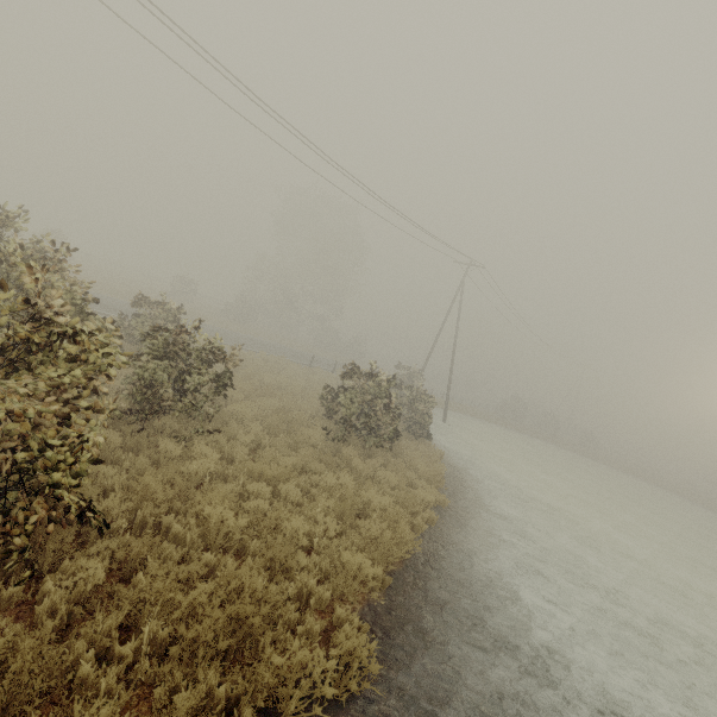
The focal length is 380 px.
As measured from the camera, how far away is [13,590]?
380cm

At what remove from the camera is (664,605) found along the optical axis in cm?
1045

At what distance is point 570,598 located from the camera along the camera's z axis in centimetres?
865

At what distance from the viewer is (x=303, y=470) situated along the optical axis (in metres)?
9.63

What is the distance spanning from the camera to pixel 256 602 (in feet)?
15.5

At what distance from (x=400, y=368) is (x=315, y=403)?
12.4m

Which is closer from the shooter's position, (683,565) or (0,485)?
(0,485)

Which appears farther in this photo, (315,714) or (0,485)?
(0,485)

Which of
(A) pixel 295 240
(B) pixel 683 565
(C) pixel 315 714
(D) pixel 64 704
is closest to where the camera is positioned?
(D) pixel 64 704

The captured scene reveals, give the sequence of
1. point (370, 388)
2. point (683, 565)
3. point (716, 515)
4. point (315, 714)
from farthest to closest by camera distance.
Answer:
1. point (716, 515)
2. point (683, 565)
3. point (370, 388)
4. point (315, 714)

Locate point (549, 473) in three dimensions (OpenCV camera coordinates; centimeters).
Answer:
(1265, 765, 2490)

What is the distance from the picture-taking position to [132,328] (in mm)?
13443

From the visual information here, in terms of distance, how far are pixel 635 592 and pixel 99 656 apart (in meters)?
12.9

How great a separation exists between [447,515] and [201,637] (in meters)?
8.14

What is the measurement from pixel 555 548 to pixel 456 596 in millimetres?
6325

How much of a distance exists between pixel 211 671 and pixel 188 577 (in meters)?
1.74

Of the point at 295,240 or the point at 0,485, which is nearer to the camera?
the point at 0,485

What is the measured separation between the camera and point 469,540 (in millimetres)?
9527

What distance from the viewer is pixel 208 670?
372cm

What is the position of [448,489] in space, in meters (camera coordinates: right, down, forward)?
(3.08, 4.47, 12.88)

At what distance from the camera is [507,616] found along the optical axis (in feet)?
22.8

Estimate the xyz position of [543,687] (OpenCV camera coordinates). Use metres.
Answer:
(2.75, 4.88, 5.56)
